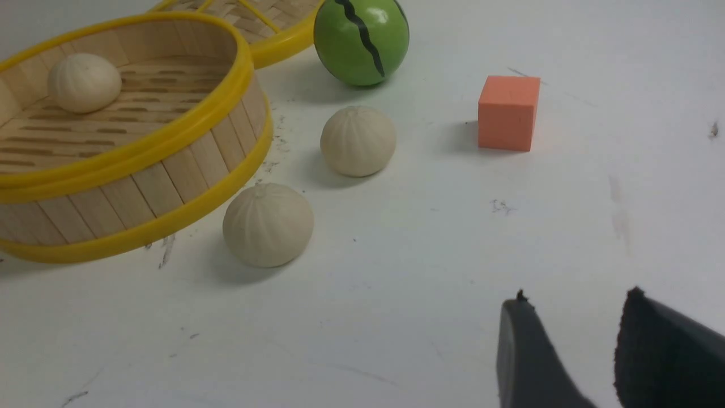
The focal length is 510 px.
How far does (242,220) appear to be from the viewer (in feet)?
0.926

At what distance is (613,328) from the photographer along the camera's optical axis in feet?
0.758

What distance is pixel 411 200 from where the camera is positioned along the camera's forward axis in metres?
0.317

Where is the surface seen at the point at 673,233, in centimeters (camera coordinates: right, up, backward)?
(15.3, -1.0, -26.3)

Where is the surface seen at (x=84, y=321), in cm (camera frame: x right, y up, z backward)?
(-16.5, -6.2, -29.4)

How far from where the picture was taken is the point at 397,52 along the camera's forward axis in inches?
15.67

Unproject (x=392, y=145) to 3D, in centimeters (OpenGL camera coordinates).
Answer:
(1.2, 4.4, -33.5)

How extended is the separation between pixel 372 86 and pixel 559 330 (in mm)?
263

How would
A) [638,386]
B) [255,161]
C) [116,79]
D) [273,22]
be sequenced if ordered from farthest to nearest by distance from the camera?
[273,22], [116,79], [255,161], [638,386]

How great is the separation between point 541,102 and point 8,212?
347 mm

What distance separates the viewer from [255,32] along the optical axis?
48.8 cm

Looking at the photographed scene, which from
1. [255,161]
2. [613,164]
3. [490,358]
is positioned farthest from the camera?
[255,161]

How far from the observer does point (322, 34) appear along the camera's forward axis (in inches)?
15.28

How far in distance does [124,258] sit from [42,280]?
0.053 m

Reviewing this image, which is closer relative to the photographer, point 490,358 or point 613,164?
point 490,358

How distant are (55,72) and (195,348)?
278mm

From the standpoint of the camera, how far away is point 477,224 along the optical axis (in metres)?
0.293

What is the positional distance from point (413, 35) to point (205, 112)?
0.242m

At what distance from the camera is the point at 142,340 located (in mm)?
277

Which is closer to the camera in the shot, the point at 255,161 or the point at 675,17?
the point at 255,161

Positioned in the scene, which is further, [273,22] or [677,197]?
[273,22]

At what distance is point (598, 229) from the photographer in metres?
0.274

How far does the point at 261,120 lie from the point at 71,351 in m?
0.189
